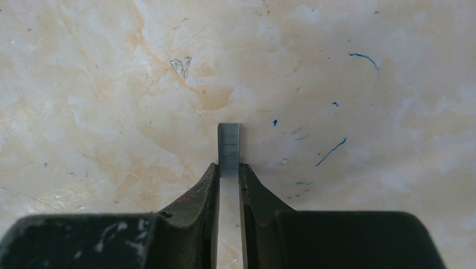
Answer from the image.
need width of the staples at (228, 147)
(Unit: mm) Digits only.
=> 13
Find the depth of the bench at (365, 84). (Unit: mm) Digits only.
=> 133
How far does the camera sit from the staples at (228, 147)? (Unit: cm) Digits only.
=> 14.7
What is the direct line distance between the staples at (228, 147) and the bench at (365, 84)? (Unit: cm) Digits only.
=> 8.5
